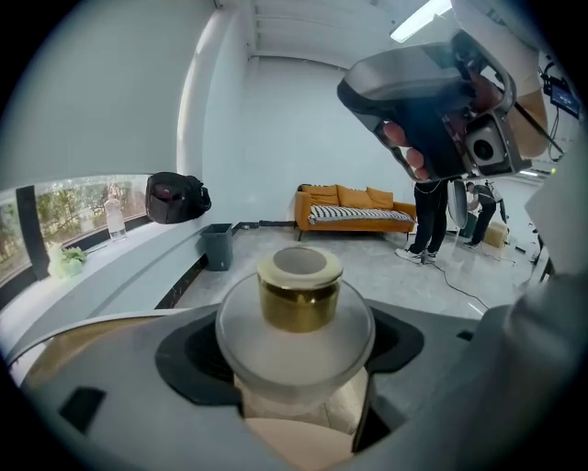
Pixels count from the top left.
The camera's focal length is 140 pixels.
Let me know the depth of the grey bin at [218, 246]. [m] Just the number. 0.871
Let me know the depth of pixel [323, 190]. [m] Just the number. 1.967
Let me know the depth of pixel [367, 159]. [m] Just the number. 2.066
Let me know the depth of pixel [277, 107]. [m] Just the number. 1.617
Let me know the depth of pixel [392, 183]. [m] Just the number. 2.241
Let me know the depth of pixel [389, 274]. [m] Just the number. 1.017
